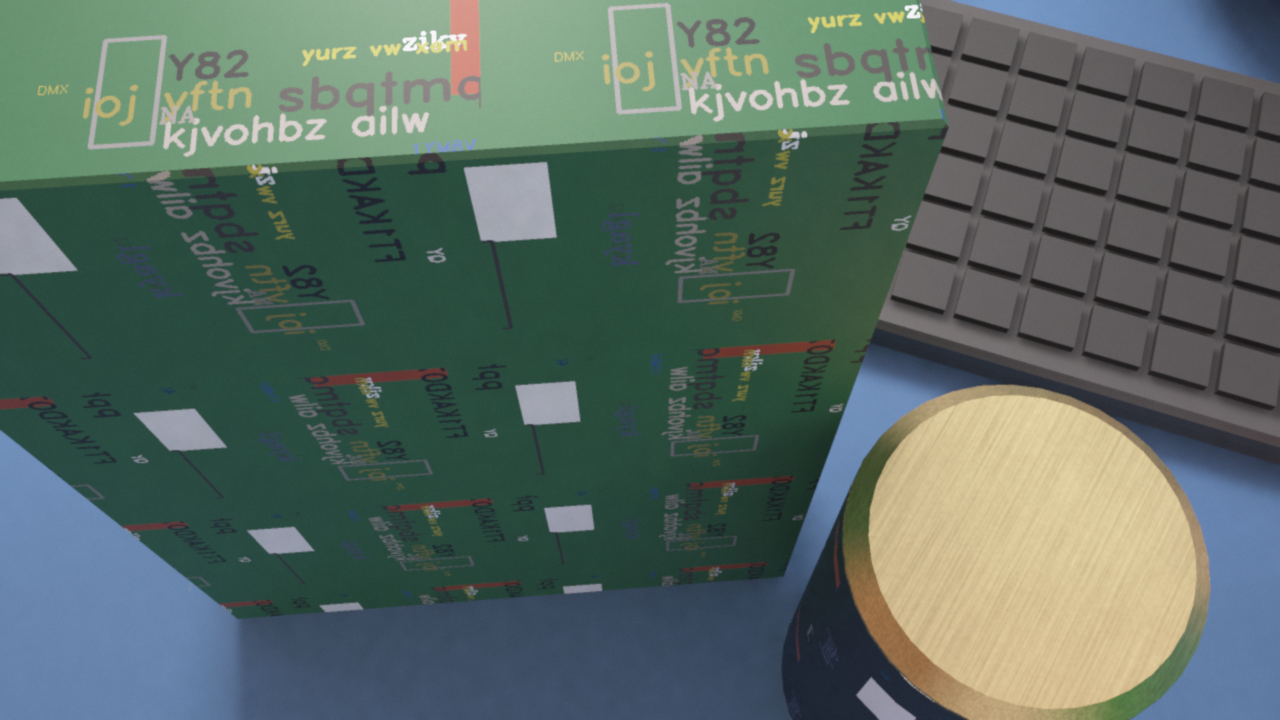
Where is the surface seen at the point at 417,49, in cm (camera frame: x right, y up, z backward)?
(-2.9, 4.0, -15.8)

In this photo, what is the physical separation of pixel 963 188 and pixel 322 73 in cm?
26.1

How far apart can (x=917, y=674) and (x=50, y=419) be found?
15.6 centimetres

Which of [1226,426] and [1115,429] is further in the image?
[1226,426]

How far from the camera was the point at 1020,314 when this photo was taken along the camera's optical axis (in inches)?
14.17

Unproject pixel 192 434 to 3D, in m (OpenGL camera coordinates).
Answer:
(-0.081, -0.013, -0.221)

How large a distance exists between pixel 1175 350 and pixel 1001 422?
0.496 ft

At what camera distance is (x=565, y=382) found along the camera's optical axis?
8.38 inches

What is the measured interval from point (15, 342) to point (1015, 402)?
17.2cm

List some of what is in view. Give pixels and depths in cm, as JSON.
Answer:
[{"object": "can", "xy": [1001, 571], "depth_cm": 21.6}]

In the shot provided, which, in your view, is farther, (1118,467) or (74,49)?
(1118,467)

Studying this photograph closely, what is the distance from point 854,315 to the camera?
198 millimetres

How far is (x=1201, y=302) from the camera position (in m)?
0.358

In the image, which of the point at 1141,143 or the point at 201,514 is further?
the point at 1141,143

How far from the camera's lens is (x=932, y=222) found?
1.215ft

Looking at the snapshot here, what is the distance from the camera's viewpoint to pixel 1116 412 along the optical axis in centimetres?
35.7

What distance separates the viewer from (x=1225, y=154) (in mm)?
380

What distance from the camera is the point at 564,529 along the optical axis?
0.287 metres
